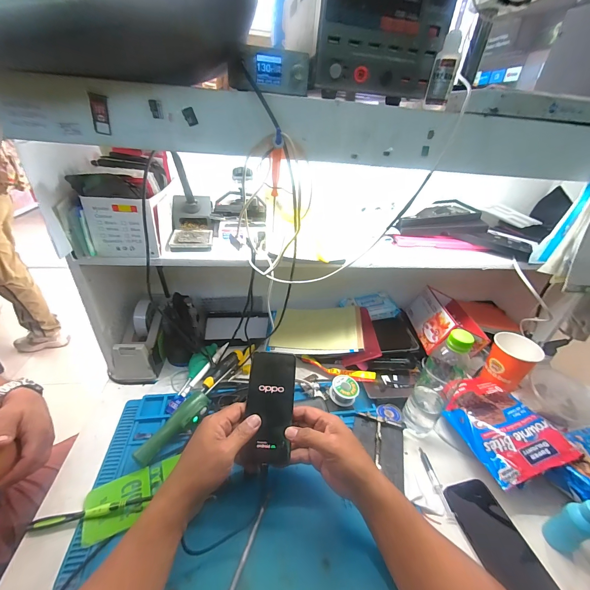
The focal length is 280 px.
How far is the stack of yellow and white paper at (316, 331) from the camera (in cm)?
67.7
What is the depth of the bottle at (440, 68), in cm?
30.8
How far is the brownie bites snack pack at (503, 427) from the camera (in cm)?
51.3
